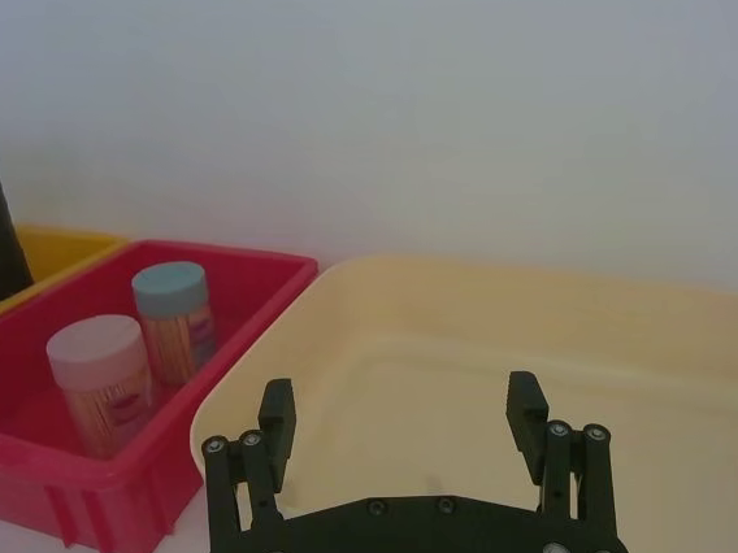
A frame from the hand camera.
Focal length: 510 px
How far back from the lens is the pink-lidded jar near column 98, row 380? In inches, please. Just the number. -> 11.5
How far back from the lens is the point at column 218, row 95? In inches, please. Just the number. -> 16.2
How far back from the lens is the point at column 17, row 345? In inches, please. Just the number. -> 13.7
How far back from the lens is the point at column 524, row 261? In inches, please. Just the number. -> 15.3
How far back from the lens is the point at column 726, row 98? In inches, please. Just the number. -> 12.4
